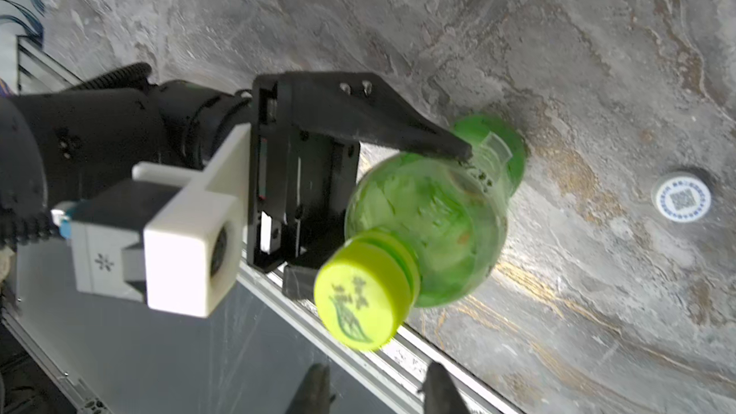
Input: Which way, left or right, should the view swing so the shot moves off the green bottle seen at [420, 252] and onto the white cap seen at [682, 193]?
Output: right
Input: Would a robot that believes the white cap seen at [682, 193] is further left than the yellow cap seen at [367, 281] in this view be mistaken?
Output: yes
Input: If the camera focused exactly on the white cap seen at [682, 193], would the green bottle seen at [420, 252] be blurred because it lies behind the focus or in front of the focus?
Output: in front of the focus
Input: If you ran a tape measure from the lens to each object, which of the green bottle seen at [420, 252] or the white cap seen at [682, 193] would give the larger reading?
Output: the white cap
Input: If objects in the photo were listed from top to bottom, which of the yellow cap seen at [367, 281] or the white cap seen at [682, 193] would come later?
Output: the yellow cap
